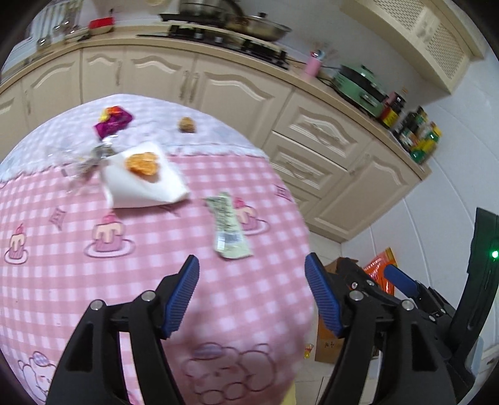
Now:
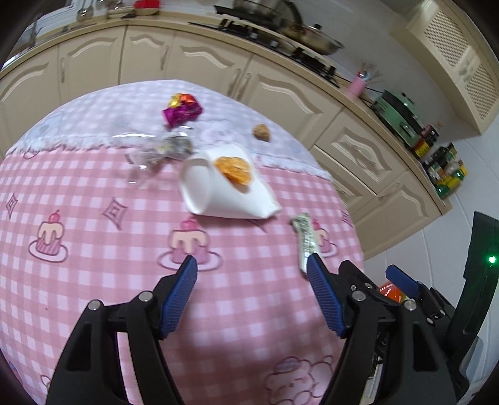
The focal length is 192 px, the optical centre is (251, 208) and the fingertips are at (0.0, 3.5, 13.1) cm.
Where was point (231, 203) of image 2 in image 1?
[135, 193]
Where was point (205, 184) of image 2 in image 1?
[109, 180]
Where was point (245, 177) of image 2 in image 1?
[154, 168]
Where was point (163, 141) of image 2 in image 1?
[89, 152]
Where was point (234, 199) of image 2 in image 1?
[138, 189]
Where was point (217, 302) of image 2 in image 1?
[128, 284]
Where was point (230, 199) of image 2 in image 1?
[134, 189]
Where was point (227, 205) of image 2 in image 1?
[131, 195]
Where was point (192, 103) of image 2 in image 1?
[119, 114]
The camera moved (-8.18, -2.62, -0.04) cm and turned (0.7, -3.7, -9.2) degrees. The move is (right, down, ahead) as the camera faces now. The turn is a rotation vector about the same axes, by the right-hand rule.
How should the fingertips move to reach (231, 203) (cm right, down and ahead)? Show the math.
In image 1: (135, 193)
Lens distortion: too large to triangulate
Depth: about 16.9 cm
Right of the camera = (x - centre x) * depth / focal length = (231 - 251) * 16.9 / 192 = -1.8 cm
Down from the camera = (y - centre y) * depth / focal length = (203 - 208) * 16.9 / 192 = -0.4 cm
From the fingertips = (right, down, depth) - fingertips = (-1.8, -0.4, 16.9) - (0.0, 3.5, 13.1) = (-1.8, -3.9, 3.8) cm
Between the fingers? no
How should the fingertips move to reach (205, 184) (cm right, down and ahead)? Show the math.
In image 1: (109, 180)
Lens distortion: too large to triangulate
Depth: about 15.8 cm
Right of the camera = (x - centre x) * depth / focal length = (205 - 251) * 15.8 / 192 = -3.8 cm
Down from the camera = (y - centre y) * depth / focal length = (184 - 208) * 15.8 / 192 = -2.0 cm
From the fingertips = (right, down, depth) - fingertips = (-3.8, -2.0, 15.8) - (0.0, 3.5, 13.1) = (-3.8, -5.5, 2.7) cm
Between the fingers? no
